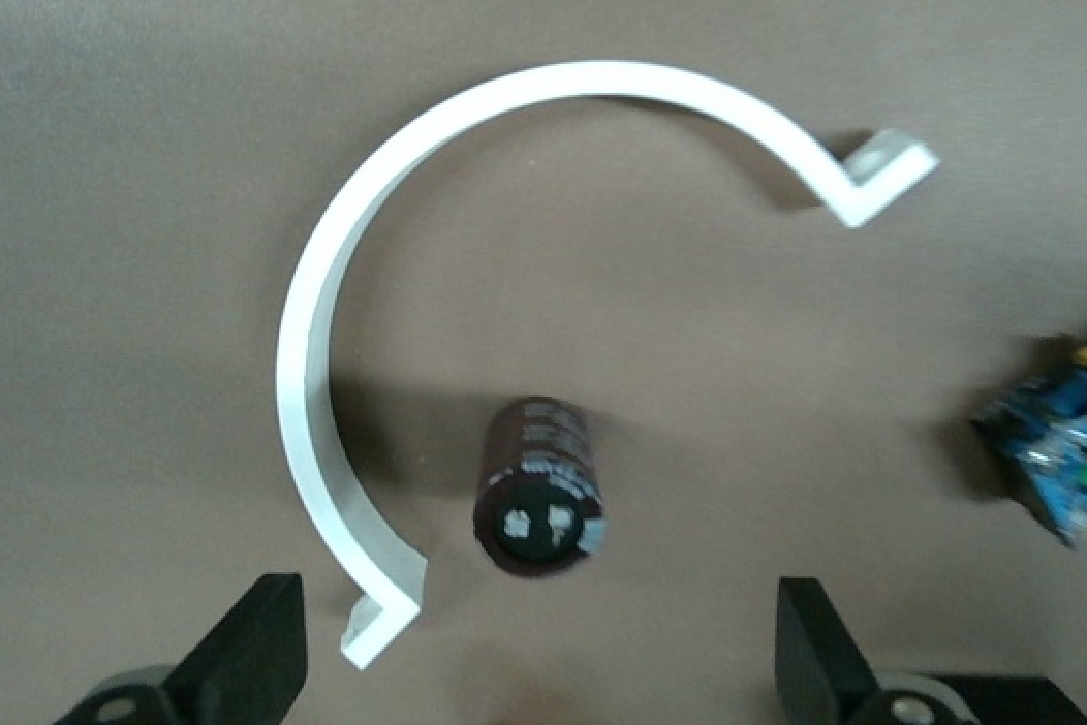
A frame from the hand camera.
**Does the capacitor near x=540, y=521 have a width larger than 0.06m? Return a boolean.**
false

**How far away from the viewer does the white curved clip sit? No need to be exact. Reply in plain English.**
In this image, the depth of the white curved clip is roughly 0.19m.

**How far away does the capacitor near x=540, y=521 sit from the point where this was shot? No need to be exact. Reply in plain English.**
In this image, the depth of the capacitor near x=540, y=521 is roughly 0.18m.

